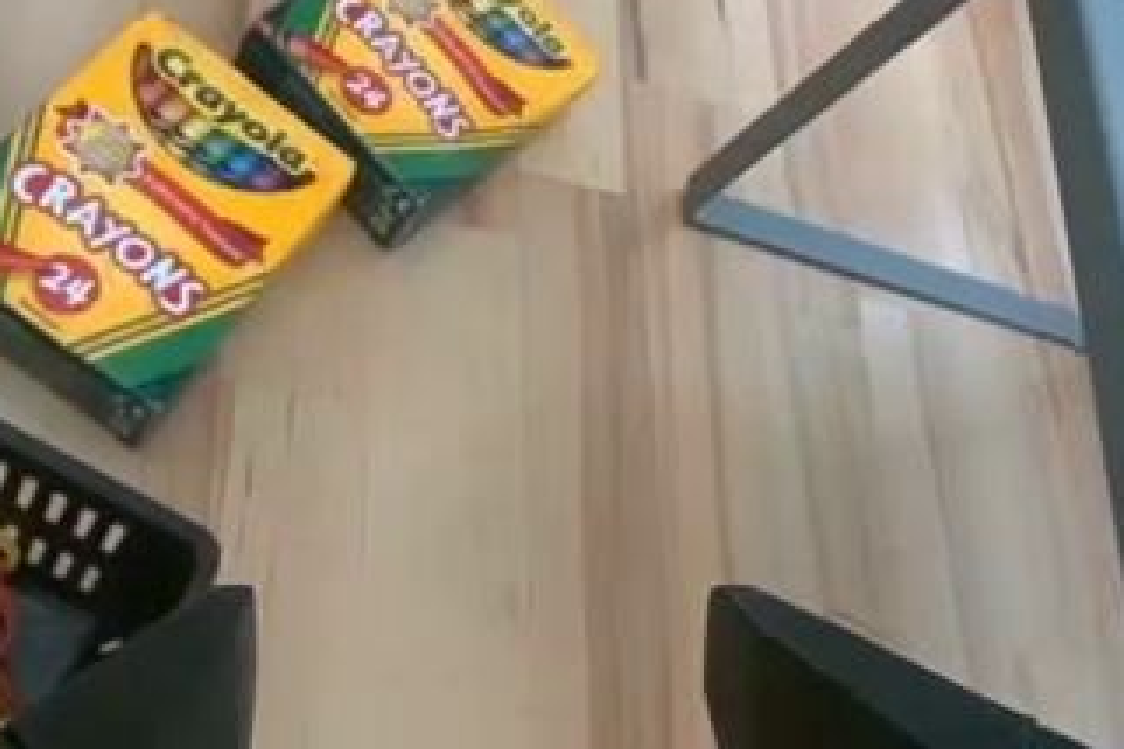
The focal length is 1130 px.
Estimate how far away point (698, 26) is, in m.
0.434
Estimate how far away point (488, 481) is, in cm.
33.6
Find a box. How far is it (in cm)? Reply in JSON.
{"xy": [103, 250], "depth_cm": 28.5}
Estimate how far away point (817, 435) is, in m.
0.388
